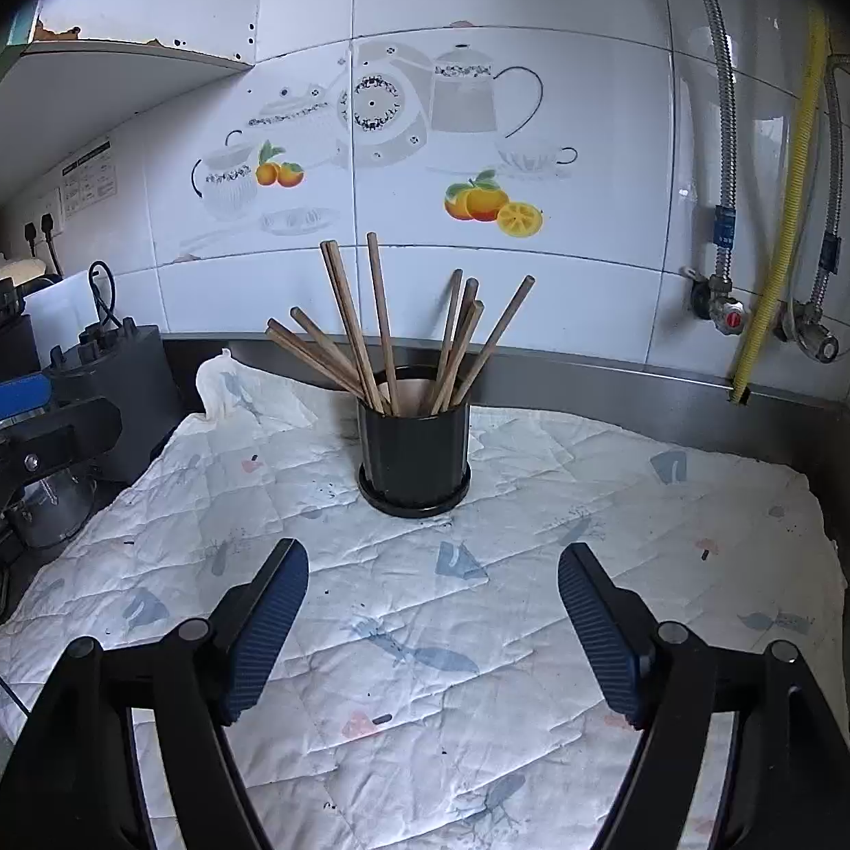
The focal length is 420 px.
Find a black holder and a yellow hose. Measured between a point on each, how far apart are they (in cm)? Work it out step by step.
Black holder: at (414, 473), depth ≈ 37.1 cm
Yellow hose: at (746, 355), depth ≈ 36.7 cm
Offset in the image plane ≈ 38.4 cm
Depth offset = 37.1 - 36.7 = 0.4 cm
Straight-line distance = √(offset in the image plane² + depth offset²) = √(38.4² + 0.4²) = 38.4 cm
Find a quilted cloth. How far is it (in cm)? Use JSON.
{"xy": [429, 706], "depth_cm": 23.9}
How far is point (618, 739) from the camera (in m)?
0.20
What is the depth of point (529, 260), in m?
0.40
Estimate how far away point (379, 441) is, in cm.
36.4
